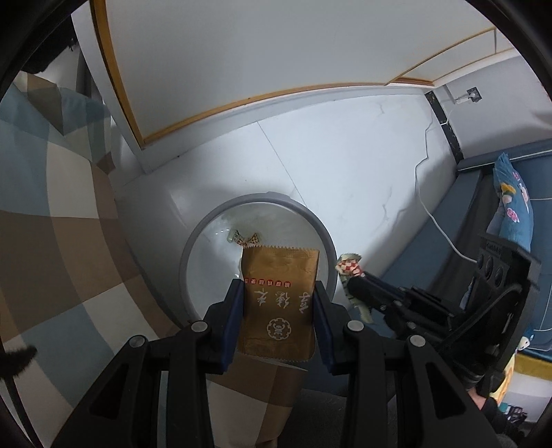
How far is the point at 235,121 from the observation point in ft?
1.353

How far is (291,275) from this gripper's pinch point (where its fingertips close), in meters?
0.025

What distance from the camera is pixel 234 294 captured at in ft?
0.330

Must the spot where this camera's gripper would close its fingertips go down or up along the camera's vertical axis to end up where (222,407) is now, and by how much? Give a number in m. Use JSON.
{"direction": "down", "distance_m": 0.111}

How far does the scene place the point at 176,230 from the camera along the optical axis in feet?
1.342

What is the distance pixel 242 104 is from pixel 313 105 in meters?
0.294

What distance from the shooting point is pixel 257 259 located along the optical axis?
0.117 meters

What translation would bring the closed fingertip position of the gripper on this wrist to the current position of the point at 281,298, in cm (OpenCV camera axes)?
(0.3, -0.1, -2.2)

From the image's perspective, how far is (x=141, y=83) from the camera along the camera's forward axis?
0.159m

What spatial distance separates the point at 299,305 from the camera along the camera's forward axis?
0.107 meters

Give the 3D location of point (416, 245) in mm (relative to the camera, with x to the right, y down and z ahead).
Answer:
(461, 34, 581)

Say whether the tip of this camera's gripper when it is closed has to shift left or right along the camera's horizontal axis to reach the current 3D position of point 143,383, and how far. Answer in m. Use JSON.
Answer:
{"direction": "left", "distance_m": 0.043}

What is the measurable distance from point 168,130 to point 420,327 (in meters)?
0.411

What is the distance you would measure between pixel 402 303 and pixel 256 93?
1.331 feet

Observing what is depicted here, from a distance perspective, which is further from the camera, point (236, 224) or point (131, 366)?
point (236, 224)

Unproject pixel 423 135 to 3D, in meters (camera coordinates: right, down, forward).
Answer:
(0.739, -0.495, 0.781)

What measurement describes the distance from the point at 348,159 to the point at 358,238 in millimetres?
235

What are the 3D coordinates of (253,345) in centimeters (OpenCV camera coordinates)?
(-1.2, 6.1, 10.6)

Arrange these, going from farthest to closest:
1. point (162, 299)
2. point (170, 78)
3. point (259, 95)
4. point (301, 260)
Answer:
point (162, 299) → point (259, 95) → point (170, 78) → point (301, 260)

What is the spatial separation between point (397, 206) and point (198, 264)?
0.676 meters

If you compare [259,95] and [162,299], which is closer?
[259,95]

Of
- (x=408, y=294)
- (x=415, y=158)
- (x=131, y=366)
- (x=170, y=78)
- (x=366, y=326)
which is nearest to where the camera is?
(x=131, y=366)

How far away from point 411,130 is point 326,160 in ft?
1.900

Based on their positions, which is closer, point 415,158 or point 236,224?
point 236,224

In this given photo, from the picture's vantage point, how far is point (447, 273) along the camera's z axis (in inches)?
15.20

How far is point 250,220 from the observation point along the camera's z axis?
10.05 inches

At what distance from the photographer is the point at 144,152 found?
0.993ft
